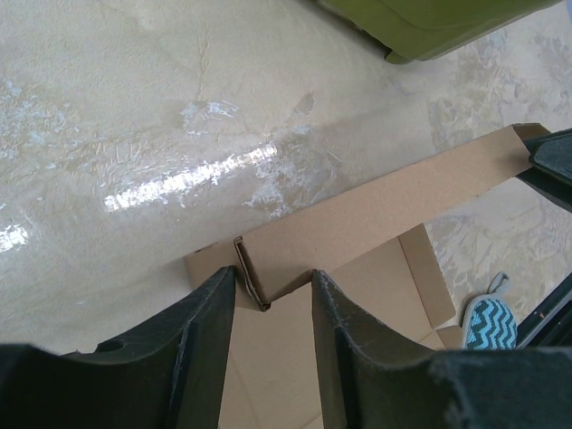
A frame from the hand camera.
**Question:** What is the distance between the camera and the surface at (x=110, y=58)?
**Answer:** 241 millimeters

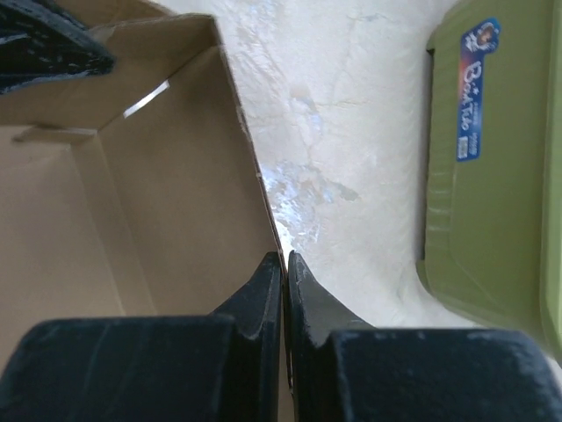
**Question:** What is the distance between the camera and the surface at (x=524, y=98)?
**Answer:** 251 millimeters

